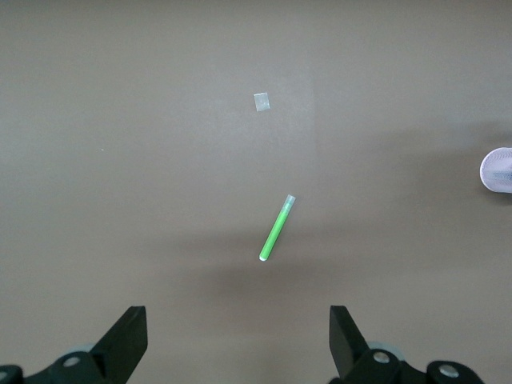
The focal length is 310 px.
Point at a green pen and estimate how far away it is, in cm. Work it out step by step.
Location: (282, 218)
Edges: (261, 260), (292, 196)
Apparent size = √((292 − 261)² + (260 − 196)²) = 71 px
True size ≈ 13.3 cm
Distance = focal length × true size ÷ apparent size = 310 × 13.3 ÷ 71 = 58.1 cm
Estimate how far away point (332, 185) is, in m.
0.566
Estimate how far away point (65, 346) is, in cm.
61.1
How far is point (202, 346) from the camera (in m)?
0.607
